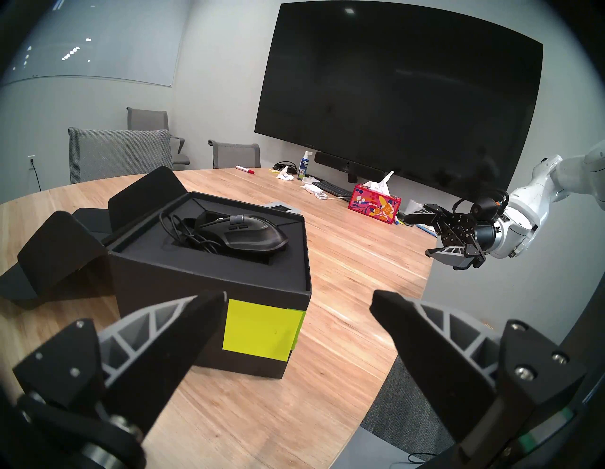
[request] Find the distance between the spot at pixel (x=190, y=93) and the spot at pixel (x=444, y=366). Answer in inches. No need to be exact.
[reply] Around 111 inches, point to point.
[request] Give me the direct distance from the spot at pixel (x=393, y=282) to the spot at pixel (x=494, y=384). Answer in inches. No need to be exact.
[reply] I get 23 inches.
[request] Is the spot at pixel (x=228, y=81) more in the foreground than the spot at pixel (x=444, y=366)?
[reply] No
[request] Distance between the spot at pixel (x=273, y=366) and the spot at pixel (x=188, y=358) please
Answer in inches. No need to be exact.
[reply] I get 9 inches.
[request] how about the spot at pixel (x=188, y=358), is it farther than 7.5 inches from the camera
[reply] No
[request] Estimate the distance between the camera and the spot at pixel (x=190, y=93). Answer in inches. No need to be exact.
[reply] Around 85 inches.
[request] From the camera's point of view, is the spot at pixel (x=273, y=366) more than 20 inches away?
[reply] No
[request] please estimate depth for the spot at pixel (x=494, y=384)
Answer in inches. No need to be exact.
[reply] Around 2 inches.
